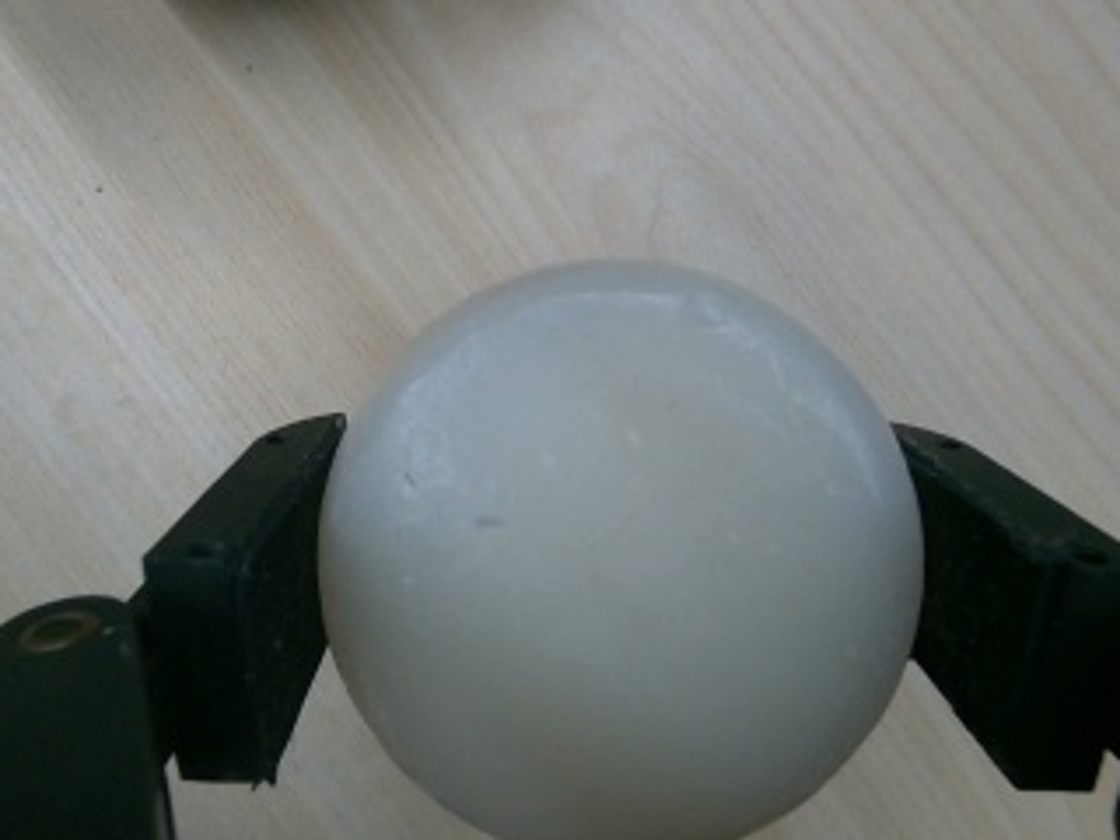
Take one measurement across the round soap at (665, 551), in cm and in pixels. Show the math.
Actual size ≈ 6.2 cm
Edges: (323, 551), (918, 551)
Size in the image = 918 − 323 = 595 px
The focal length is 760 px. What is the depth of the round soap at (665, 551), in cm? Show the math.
Depth = focal length × actual size ÷ size in the image = 760 × 6.2 ÷ 595 = 7.9 cm
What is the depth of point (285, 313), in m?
0.169
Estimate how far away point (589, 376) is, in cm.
7.4
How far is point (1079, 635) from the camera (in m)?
0.067
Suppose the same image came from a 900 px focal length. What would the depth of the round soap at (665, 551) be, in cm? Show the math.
Depth = focal length × actual size ÷ size in the image = 900 × 6.2 ÷ 595 = 9.4 cm
